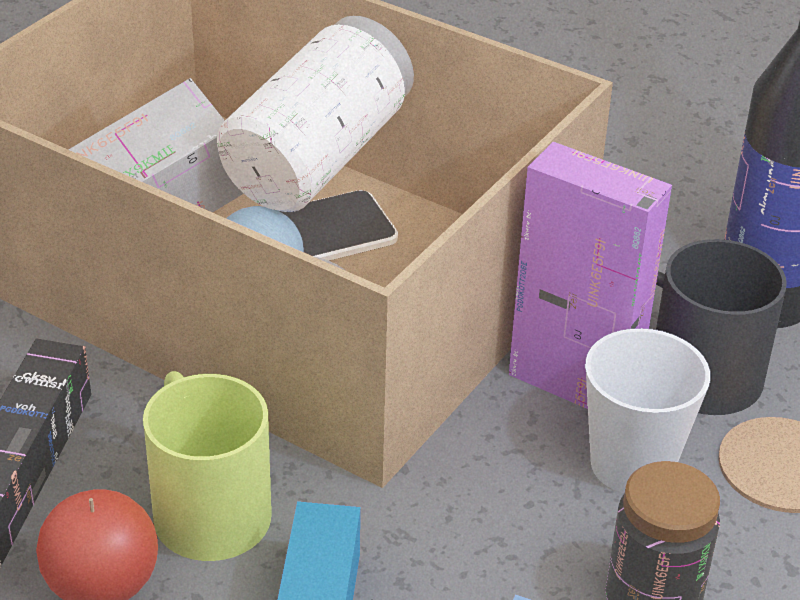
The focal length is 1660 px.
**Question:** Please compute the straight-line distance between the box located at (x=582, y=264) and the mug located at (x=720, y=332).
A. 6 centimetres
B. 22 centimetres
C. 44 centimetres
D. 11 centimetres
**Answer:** D

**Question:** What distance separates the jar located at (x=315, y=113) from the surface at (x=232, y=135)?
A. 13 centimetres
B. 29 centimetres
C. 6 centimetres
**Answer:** C

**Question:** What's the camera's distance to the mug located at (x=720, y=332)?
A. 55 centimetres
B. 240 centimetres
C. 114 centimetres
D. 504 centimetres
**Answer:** C

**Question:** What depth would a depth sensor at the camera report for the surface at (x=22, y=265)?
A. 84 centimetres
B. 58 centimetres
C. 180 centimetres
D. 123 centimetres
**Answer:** D

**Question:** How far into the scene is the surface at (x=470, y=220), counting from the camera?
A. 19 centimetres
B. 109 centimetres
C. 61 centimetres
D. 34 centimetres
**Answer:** B

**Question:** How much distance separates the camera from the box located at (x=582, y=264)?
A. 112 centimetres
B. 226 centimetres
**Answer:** A

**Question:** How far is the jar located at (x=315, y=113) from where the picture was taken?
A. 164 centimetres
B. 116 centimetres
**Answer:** B

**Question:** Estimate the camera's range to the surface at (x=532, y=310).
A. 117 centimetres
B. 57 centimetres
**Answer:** A

